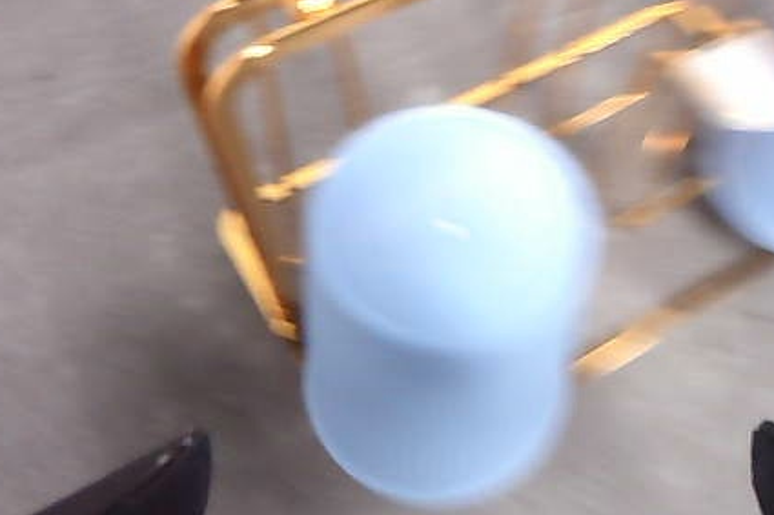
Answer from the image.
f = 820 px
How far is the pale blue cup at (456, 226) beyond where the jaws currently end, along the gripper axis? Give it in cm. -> approximately 5.2 centimeters
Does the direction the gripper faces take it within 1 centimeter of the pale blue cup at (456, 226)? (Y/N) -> N
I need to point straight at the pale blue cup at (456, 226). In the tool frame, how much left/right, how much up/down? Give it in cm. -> left by 0.6 centimeters / up by 2.3 centimeters
